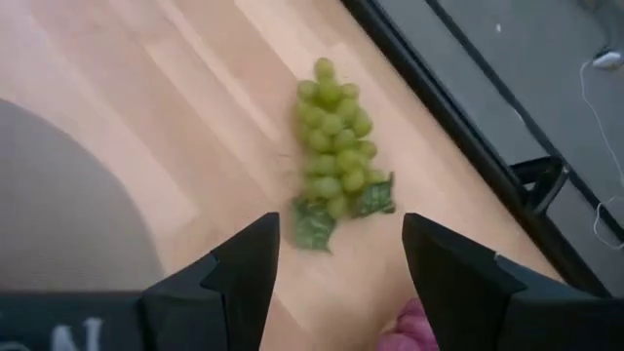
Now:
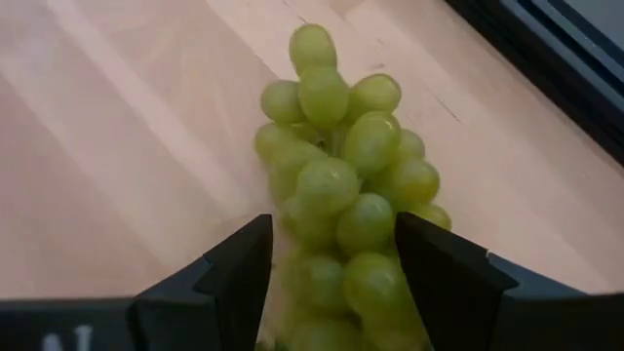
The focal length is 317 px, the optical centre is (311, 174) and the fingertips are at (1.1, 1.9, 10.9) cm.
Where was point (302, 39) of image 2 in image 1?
[321, 65]
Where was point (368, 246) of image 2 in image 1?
[347, 146]
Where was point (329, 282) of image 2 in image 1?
[328, 164]
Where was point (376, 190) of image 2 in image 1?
[350, 127]
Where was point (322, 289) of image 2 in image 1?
[325, 167]
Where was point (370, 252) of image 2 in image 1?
[348, 149]
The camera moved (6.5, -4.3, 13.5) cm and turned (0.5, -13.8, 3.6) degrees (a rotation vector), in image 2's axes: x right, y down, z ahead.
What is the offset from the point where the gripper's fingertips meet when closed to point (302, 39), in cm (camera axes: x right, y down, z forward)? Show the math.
In image 1: (321, 65)
Lens distortion: small
Corrected for the turn = (321, 65) rotated by (-0.5, 13.8, -3.6) degrees = (392, 61)
Disparity in x = 392 − 302 = 90 px
Pixels from centre = 392 − 311 = 81 px
Depth = (focal length × move right − pixels from centre × move ahead) / disparity = (317 × 6.5 − 81 × 13.5) / 90 = (2060.5 − 1093.5) / 90 = 967 / 90 = 10.7 cm
Right of the camera = (x − centre x) × depth / focal length = (302 − 311) × 10.7 / 317 = -0.3 cm
Down from the camera = (y − centre y) × depth / focal length = (39 − 174) × 10.7 / 317 = -4.6 cm
From the fingertips = (right, down, depth) − fingertips = (-0.3, -4.6, 10.7) − (1.1, 1.9, 10.9) = (-1.4, -6.5, -0.2) cm
Between the fingers? no
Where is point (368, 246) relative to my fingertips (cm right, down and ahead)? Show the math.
In image 1: (347, 146)
Lens distortion: small
Corrected for the turn = (347, 146) rotated by (-0.5, 13.8, -3.6) degrees = (426, 142)
Disparity in y = 142 − 246 = -104 px
Pixels from centre = 142 − 174 = -32 px
Depth = (focal length × move down − pixels from centre × move ahead) / disparity = (317 × (-4.3) − (-32) × 13.5) / (-104) = (-1363.1 − (-432)) / (-104) = -931.1 / (-104) = 9.0 cm
Right of the camera = (x − centre x) × depth / focal length = (368 − 311) × 9.0 / 317 = 1.6 cm
Down from the camera = (y − centre y) × depth / focal length = (246 − 174) × 9.0 / 317 = 2.0 cm
From the fingertips = (right, down, depth) − fingertips = (1.6, 2.0, 9.0) − (1.1, 1.9, 10.9) = (0.5, 0.1, -1.9) cm
Between the fingers? yes
